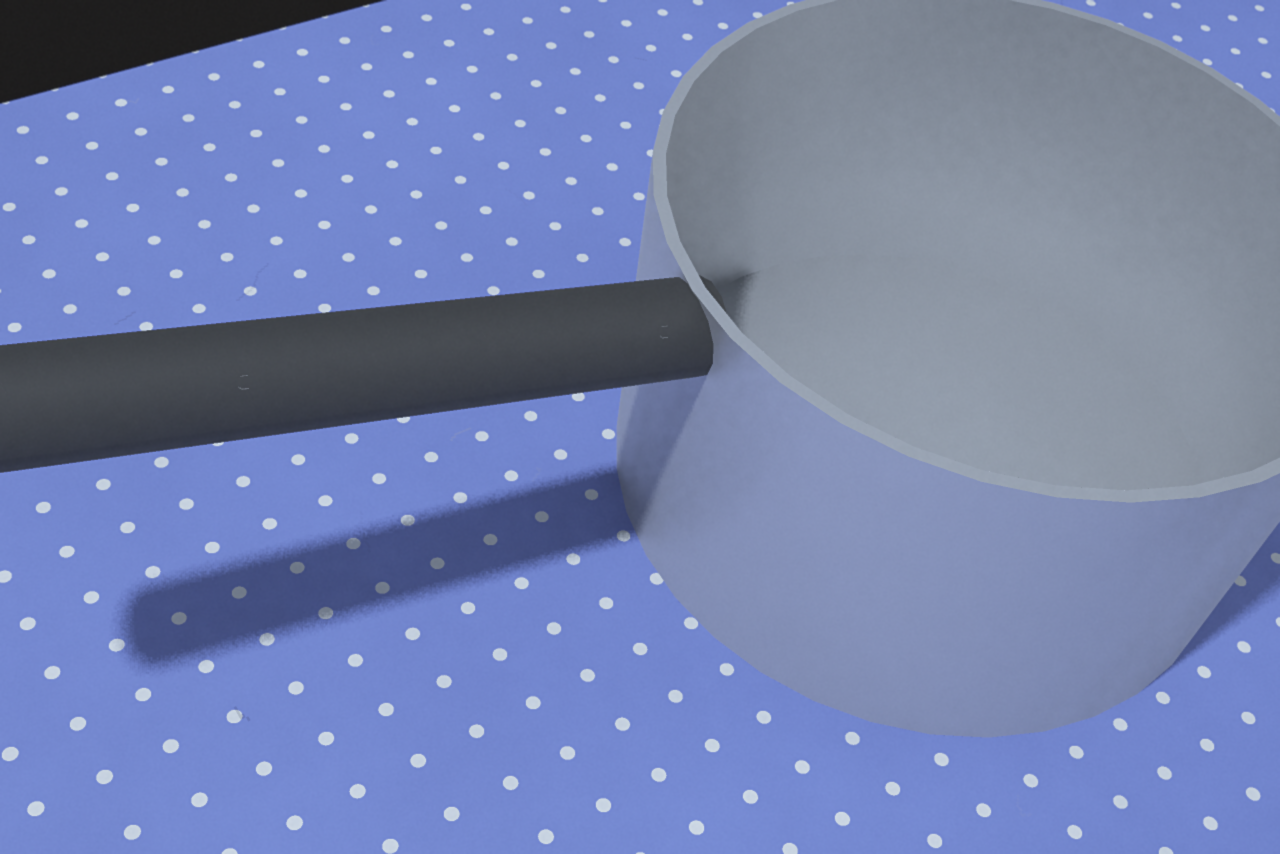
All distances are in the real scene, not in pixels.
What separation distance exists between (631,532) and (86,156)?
20.4cm

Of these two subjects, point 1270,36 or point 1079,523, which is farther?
point 1270,36

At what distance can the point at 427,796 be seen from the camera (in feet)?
1.186

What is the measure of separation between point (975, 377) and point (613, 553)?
123 mm

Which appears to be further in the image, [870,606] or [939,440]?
[939,440]

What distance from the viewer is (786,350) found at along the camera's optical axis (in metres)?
0.459

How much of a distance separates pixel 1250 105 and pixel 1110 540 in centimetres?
14.5

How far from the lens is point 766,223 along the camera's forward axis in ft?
1.526

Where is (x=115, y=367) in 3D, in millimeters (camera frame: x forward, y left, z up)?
(279, 90, 10)

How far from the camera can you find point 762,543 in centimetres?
36.2

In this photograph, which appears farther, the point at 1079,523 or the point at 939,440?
the point at 939,440

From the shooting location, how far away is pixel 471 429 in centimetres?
43.2

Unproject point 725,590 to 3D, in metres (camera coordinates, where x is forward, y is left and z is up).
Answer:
(0.383, -0.020, -0.038)

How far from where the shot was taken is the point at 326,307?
1.489ft

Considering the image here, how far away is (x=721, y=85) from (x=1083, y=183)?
116 millimetres

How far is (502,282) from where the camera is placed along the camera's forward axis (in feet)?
1.538

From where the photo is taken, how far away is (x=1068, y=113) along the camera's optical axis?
443mm
